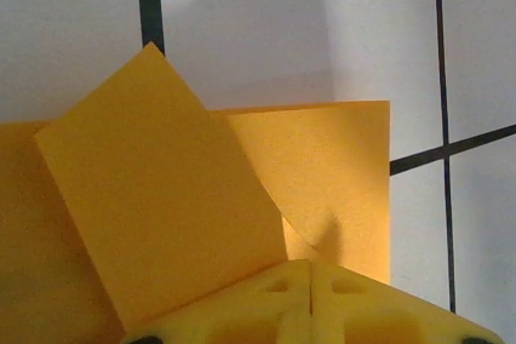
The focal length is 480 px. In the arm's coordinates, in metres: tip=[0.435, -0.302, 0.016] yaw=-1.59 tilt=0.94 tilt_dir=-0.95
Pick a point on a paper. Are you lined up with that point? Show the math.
Paper: pixel (324, 159)
Spot straight below the gripper: (279, 280)
Gap right in the picture ~ 0.005 m
Gap up in the picture ~ 0.025 m
Picture right, in the arm's axes = (cos(yaw), sin(yaw)) = (cos(-1.59), sin(-1.59)) = (-0.019, -1.000)
Picture up, in the arm's axes = (-sin(yaw), cos(yaw)) = (1.000, -0.019)
Move = gap right * picture right + gap up * picture up = 0.005 * (-0.019, -1.000) + 0.025 * (1.000, -0.019) = (0.025, -0.005) m
New position = tip + move = (0.435, -0.302) + (0.025, -0.005) = (0.460, -0.307) m
Distance to move = sqrt(0.025**2 + (-0.005)**2) = 0.025 m
Lined up (within 0.02 m)? 0.025 >= 0.02, so no
